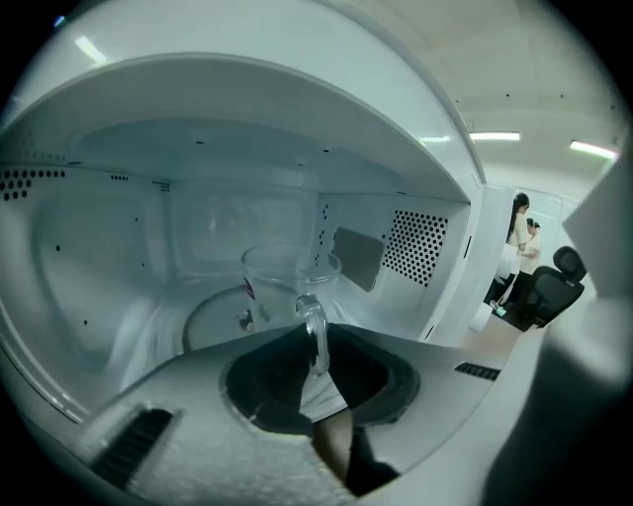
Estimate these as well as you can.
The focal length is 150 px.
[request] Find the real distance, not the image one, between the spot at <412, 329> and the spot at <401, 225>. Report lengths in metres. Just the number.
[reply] 0.109
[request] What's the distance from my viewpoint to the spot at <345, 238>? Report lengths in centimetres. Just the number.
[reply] 23.3
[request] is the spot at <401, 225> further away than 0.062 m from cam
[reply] yes
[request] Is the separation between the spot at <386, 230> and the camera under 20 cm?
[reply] yes
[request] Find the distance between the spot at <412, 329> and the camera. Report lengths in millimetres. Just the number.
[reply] 127
